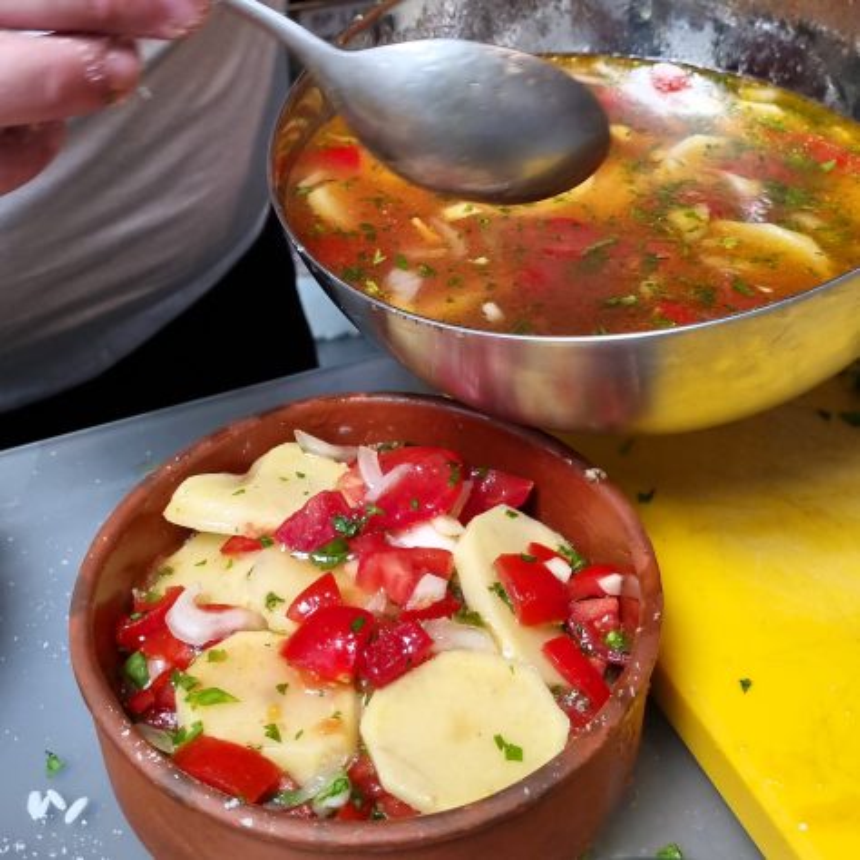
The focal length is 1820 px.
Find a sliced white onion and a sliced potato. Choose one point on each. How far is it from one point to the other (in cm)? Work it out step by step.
Sliced white onion: at (207, 621), depth ≈ 52.9 cm
Sliced potato: at (249, 577), depth ≈ 54.3 cm
Difference across the image ≈ 1.6 cm
Depth difference = 54.3 - 52.9 = 1.4 cm
Distance = sqrt(difference across the image^2 + depth difference^2) = sqrt(1.6^2 + 1.4^2) = 2.1 cm
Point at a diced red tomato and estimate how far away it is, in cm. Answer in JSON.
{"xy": [229, 768], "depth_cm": 48.5}
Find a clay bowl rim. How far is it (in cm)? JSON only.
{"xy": [325, 828], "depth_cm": 46.0}
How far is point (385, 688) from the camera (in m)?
0.507
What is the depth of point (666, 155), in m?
0.674
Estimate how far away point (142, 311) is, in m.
0.720
